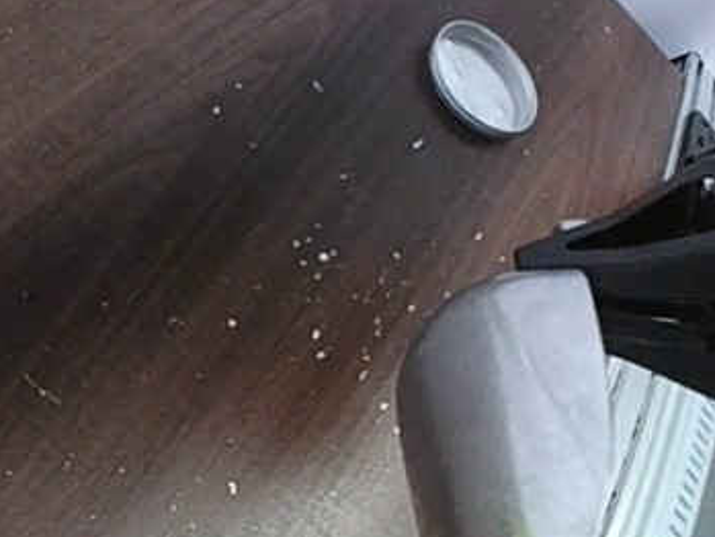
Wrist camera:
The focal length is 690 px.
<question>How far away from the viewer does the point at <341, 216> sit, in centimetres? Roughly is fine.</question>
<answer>35 centimetres</answer>
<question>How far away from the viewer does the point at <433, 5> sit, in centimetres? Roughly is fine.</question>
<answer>46 centimetres</answer>
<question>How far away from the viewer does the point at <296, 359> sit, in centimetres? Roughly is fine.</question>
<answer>31 centimetres</answer>
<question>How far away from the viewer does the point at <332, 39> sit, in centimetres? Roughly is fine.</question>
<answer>39 centimetres</answer>
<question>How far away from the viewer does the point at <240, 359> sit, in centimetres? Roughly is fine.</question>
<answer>30 centimetres</answer>
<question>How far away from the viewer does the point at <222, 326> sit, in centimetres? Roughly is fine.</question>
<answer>30 centimetres</answer>
